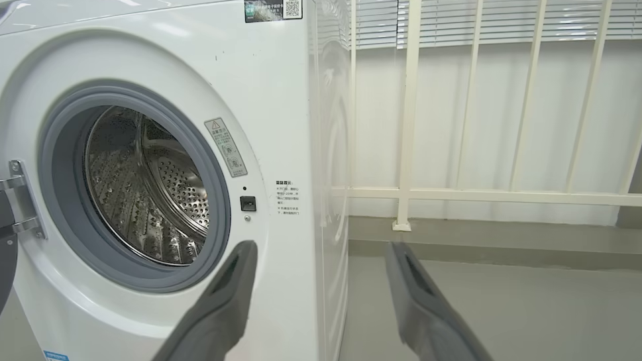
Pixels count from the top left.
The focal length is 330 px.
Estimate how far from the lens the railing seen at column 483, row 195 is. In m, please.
About 1.309 m from the camera.

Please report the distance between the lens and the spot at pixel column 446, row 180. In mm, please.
Somewhere near 1451 mm.

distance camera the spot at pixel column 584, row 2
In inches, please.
About 46.4 in from the camera.

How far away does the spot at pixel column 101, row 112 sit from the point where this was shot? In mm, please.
About 530 mm.

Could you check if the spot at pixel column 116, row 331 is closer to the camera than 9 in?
no

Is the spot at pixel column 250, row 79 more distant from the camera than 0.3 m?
yes

